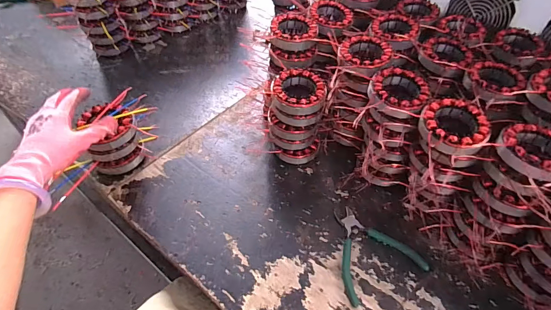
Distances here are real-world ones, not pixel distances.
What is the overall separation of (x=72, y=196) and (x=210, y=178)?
842mm

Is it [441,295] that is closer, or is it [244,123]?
[441,295]

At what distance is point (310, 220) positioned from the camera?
0.547 m

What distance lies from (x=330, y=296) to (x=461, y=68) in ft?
1.329

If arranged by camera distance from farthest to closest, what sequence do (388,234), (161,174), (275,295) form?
(161,174), (388,234), (275,295)

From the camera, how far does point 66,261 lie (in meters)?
1.076

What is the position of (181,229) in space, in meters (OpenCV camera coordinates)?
(-0.145, 0.115, 0.532)

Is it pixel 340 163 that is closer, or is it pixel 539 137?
pixel 539 137

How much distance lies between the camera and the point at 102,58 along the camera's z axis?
2.718 feet

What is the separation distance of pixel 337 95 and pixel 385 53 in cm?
10.2

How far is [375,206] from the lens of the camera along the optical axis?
0.570 meters

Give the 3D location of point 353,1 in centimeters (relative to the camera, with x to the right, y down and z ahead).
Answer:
(16.4, -32.0, 68.2)

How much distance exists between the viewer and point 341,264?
499 millimetres

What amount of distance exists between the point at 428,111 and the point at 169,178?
0.435 m

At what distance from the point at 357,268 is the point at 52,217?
1.093 meters

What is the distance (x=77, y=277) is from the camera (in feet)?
3.422

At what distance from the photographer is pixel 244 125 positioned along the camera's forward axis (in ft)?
2.239

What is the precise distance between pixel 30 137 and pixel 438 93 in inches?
23.74

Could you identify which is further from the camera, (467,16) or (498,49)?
(467,16)

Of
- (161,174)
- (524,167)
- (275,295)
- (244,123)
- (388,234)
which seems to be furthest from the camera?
(244,123)

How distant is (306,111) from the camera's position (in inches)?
20.49

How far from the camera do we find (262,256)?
0.506 metres

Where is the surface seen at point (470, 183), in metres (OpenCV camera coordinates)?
(0.283, 0.041, 0.479)
